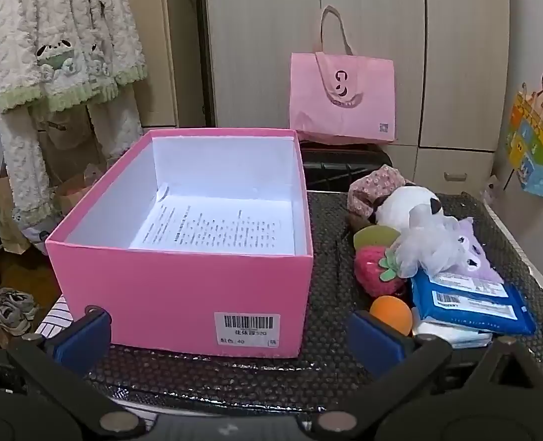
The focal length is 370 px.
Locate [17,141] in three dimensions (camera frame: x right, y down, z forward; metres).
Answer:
(-0.659, -0.215, 0.796)

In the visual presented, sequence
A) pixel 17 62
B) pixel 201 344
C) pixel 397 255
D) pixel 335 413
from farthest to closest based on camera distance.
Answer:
pixel 17 62, pixel 397 255, pixel 201 344, pixel 335 413

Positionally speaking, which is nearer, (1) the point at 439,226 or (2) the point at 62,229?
(2) the point at 62,229

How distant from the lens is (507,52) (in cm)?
101.7

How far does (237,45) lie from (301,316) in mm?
1008

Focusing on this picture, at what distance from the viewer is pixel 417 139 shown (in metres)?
1.20

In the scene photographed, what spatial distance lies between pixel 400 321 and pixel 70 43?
1005mm

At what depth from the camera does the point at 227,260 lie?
244 millimetres

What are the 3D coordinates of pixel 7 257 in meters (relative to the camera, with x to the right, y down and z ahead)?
(-1.182, 0.165, 1.365)

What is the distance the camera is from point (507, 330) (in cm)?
27.8

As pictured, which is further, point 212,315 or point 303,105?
point 303,105

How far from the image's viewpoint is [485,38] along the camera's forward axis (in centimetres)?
100.2

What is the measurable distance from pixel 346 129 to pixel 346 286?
74.2 cm

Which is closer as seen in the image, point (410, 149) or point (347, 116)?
point (347, 116)

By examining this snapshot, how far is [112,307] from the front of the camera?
273 mm

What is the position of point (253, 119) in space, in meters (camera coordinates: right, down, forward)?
(-0.056, -0.329, 1.182)

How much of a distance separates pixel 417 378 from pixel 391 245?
29.1 cm

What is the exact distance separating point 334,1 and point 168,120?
72.5 centimetres

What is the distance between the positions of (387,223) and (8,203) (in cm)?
134.1

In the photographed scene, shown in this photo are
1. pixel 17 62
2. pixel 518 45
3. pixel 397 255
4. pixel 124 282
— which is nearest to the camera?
pixel 124 282

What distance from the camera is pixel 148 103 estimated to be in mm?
1270

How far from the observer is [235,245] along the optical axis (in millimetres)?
438

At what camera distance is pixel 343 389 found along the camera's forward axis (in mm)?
271
